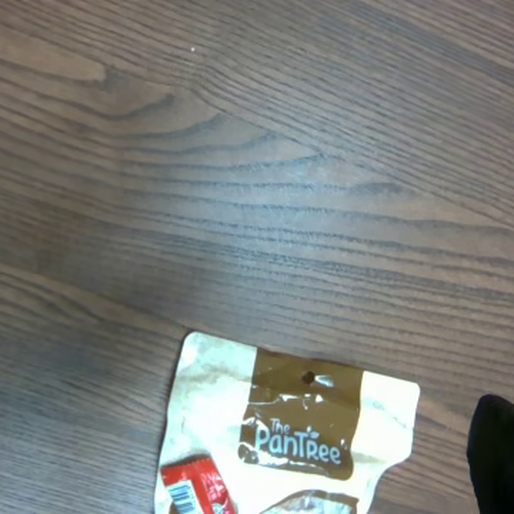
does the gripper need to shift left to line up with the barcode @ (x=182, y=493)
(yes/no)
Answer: Yes
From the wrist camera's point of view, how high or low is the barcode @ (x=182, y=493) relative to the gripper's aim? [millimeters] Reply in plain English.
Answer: In the end effector frame, the vertical misalignment between the approach axis and the barcode @ (x=182, y=493) is 165 millimeters down.
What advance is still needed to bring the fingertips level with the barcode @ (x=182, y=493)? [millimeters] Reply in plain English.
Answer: The barcode @ (x=182, y=493) lies ahead of the gripper tips, along the gripper axis, by 107 millimeters.
